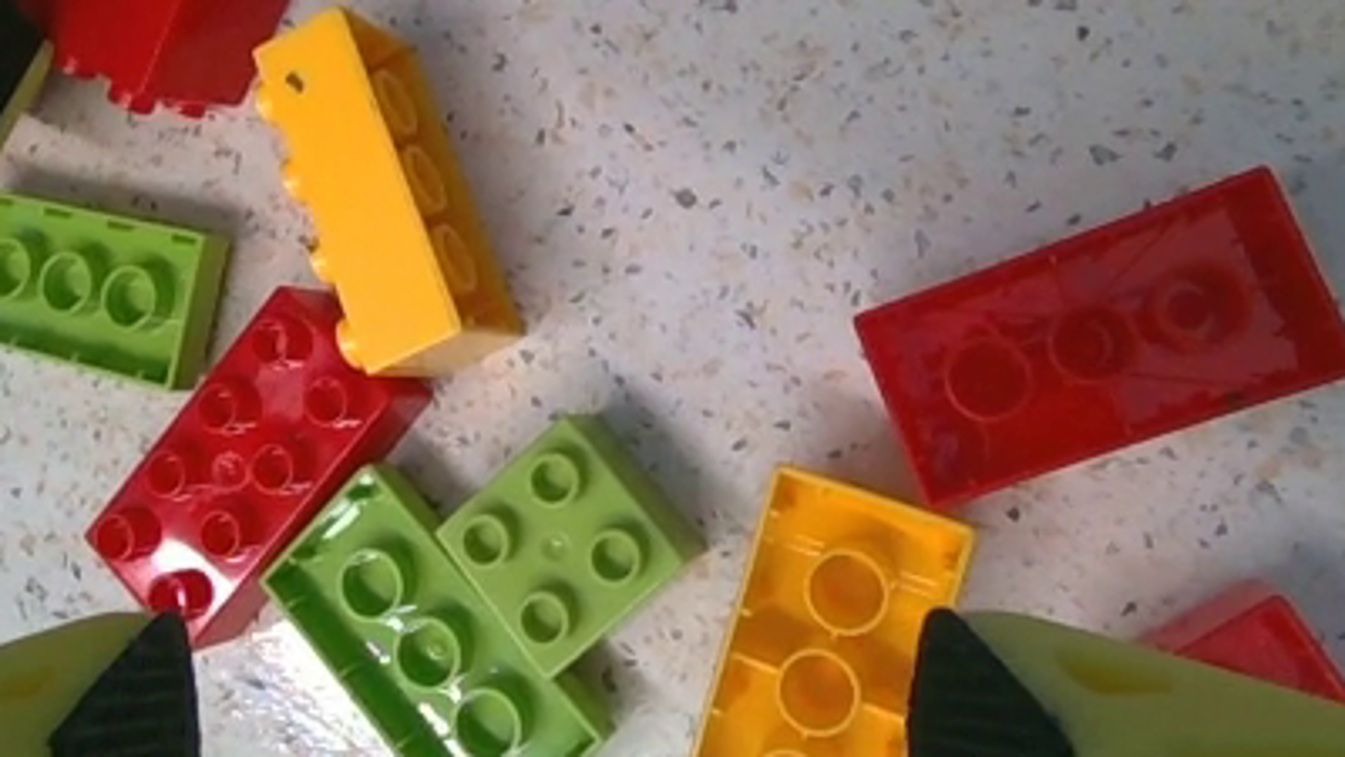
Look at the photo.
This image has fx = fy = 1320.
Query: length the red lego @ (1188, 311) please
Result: 63mm
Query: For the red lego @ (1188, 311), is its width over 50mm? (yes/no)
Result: No
